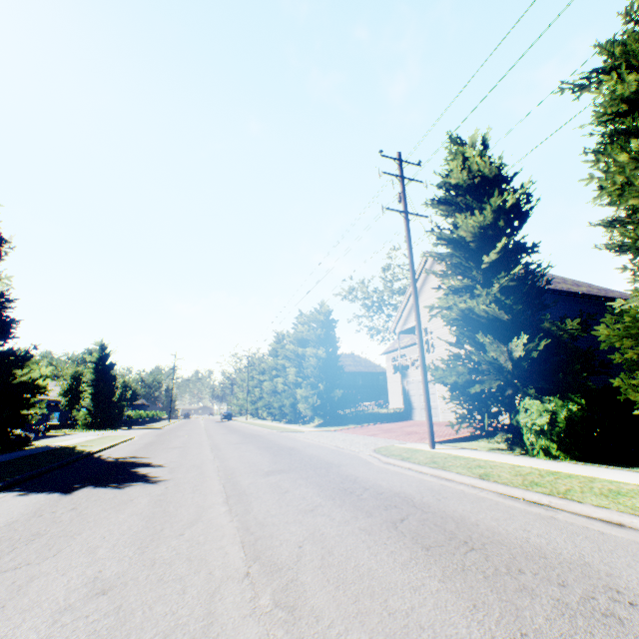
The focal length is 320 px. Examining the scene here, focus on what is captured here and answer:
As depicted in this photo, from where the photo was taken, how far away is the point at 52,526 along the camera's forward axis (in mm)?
4414

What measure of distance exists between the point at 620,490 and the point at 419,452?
5.19 meters

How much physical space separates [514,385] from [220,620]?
11156mm

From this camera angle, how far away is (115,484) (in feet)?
22.9

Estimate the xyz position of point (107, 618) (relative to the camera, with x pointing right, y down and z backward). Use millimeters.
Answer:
(-1576, 2221, -2373)

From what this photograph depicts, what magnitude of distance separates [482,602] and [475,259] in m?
11.8

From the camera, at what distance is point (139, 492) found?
6.17 metres

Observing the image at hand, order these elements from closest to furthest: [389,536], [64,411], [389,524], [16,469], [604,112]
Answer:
[389,536], [389,524], [604,112], [16,469], [64,411]

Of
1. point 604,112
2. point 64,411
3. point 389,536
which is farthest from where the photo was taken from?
point 64,411

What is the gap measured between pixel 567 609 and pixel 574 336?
9.56m

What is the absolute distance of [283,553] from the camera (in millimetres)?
3367

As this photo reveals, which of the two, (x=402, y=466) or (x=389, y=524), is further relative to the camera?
(x=402, y=466)

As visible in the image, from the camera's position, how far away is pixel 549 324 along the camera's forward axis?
946 cm

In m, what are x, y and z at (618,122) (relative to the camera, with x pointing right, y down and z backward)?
(7.45, -4.91, -7.96)

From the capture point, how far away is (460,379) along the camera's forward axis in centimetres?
1023

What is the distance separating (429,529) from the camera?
3.92 meters

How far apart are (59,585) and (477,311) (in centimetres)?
1085

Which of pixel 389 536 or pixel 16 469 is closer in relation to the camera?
pixel 389 536

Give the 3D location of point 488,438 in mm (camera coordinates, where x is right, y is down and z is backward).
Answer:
(6927, 4884, -13078)

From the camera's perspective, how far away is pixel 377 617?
2297 millimetres

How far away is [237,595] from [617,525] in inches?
178

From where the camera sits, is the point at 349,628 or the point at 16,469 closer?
the point at 349,628

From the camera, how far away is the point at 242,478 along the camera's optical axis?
718 centimetres
